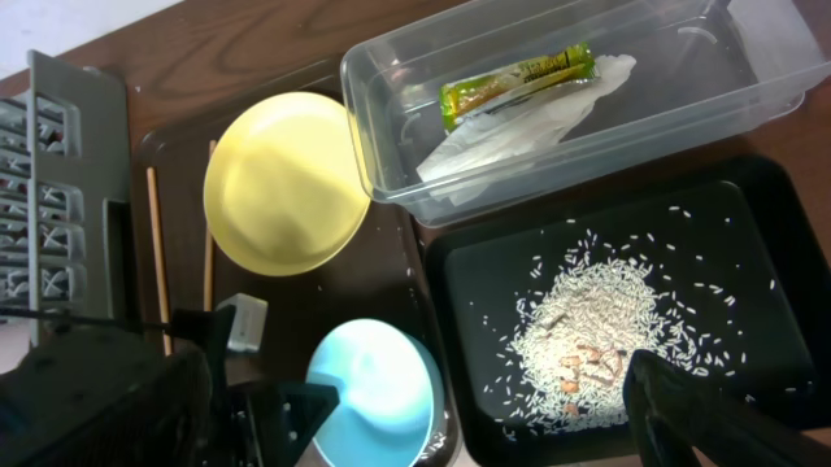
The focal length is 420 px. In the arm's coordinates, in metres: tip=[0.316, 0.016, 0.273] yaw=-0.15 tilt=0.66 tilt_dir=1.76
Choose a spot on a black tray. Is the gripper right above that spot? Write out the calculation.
Black tray: at (760, 248)
Going straight down, the gripper lands at: (494, 332)
Error right in the picture ≈ 0.204 m
Error up in the picture ≈ 0.067 m
Picture right, in the arm's axes = (cos(yaw), sin(yaw)) = (cos(-0.15), sin(-0.15)) = (0.989, -0.149)
Picture up, in the arm's axes = (-sin(yaw), cos(yaw)) = (0.149, 0.989)
Move = error right × picture right + error up × picture up = 0.204 × (0.989, -0.149) + 0.067 × (0.149, 0.989) = (0.212, 0.036) m
Target = tip + move = (0.316, 0.016) + (0.212, 0.036) = (0.528, 0.052) m
Distance to move = √(0.212² + 0.036²) = 0.215 m
Lined up (within 0.02 m)? 0.215 ≥ 0.02, so no
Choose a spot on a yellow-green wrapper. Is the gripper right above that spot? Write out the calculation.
Yellow-green wrapper: at (569, 65)
Going straight down, the gripper lands at: (494, 332)
Error right in the picture ≈ 0.071 m
Error up in the picture ≈ 0.221 m
Picture right, in the arm's axes = (cos(yaw), sin(yaw)) = (cos(-0.15), sin(-0.15)) = (0.989, -0.149)
Picture up, in the arm's axes = (-sin(yaw), cos(yaw)) = (0.149, 0.989)
Move = error right × picture right + error up × picture up = 0.071 × (0.989, -0.149) + 0.221 × (0.149, 0.989) = (0.103, 0.208) m
Target = tip + move = (0.316, 0.016) + (0.103, 0.208) = (0.419, 0.224) m
Distance to move = √(0.103² + 0.208²) = 0.232 m
Lined up (within 0.02 m)? 0.232 ≥ 0.02, so no
